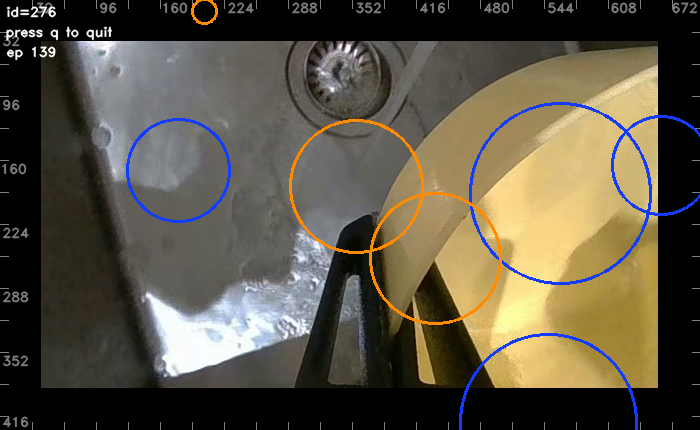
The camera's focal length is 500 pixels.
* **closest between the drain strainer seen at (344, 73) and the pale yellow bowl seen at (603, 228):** pale yellow bowl
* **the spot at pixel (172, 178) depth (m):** 0.44
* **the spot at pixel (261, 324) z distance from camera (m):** 0.43
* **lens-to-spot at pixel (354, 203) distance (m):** 0.47
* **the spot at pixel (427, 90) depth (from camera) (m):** 0.50
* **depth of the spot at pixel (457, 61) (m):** 0.50
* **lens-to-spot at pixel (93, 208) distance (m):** 0.39
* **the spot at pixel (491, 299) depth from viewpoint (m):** 0.18
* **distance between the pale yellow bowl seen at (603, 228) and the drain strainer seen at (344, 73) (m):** 0.36
